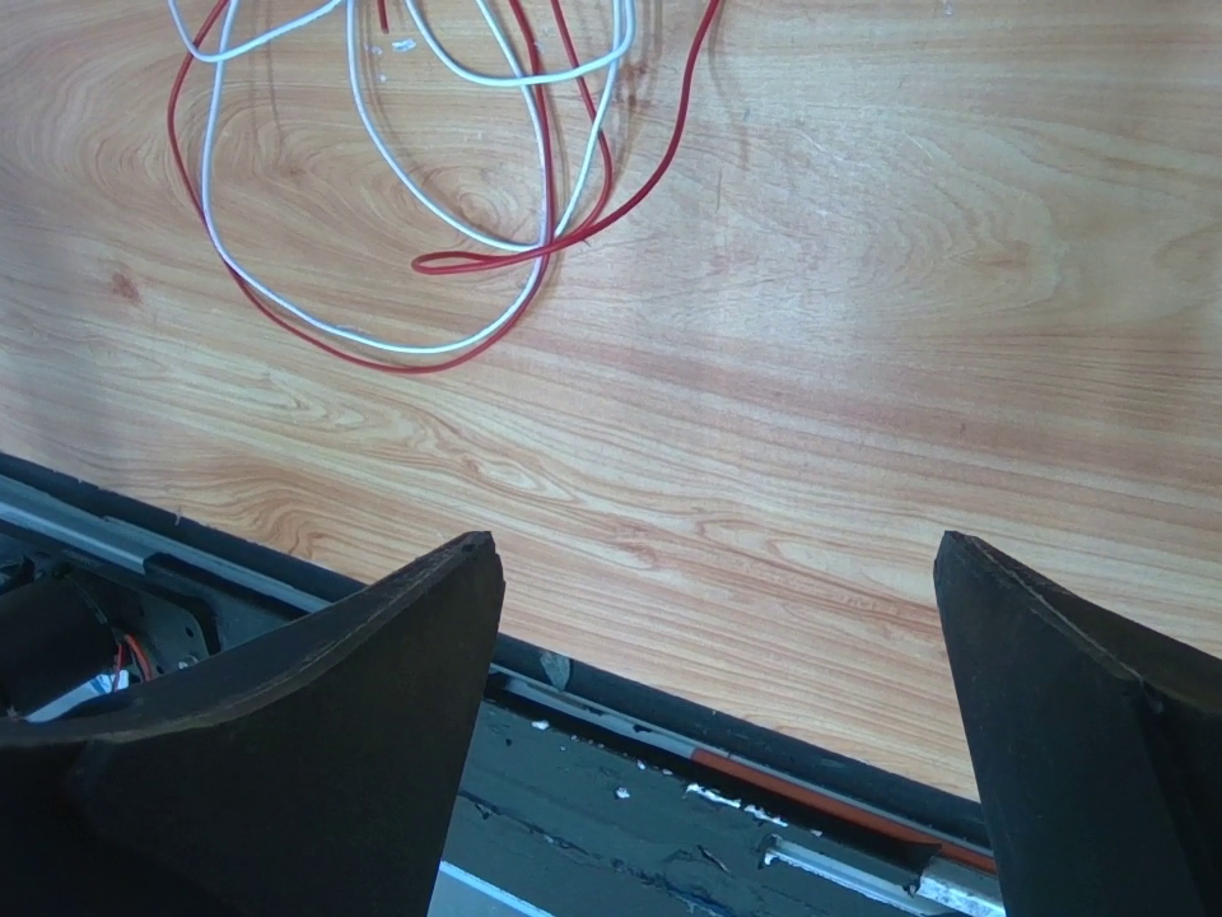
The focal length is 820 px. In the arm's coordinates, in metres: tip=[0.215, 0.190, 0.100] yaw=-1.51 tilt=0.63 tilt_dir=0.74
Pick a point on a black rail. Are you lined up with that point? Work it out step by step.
Black rail: at (662, 717)
Spot straight below the gripper: (857, 399)
Offset right in the picture ≈ -0.081 m
Offset up in the picture ≈ -0.154 m
Picture right, in the arm's axes = (cos(yaw), sin(yaw)) = (cos(-1.51), sin(-1.51)) = (0.061, -0.998)
Picture up, in the arm's axes = (-sin(yaw), cos(yaw)) = (0.998, 0.061)
Move = offset right × picture right + offset up × picture up = -0.081 × (0.061, -0.998) + (-0.154) × (0.998, 0.061) = (-0.159, 0.071) m
Goal = tip + move = (0.215, 0.190) + (-0.159, 0.071) = (0.056, 0.261) m
Length of the move = √((-0.159)² + 0.071²) = 0.174 m
Lined up (within 0.02 m)? 0.174 ≥ 0.02, so no
